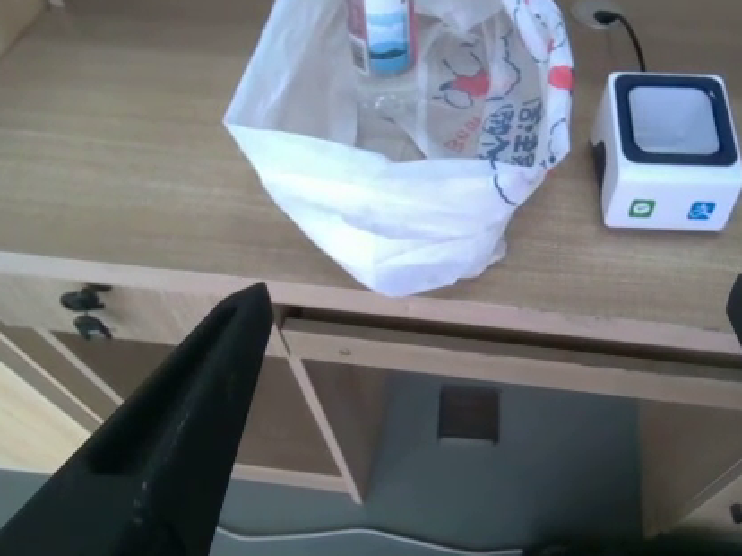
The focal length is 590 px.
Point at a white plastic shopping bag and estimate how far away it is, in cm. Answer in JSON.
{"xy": [404, 207], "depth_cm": 38.9}
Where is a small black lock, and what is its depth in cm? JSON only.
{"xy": [77, 302], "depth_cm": 47.6}
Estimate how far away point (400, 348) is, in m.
0.53
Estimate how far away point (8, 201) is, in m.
0.47
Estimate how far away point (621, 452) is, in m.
1.10
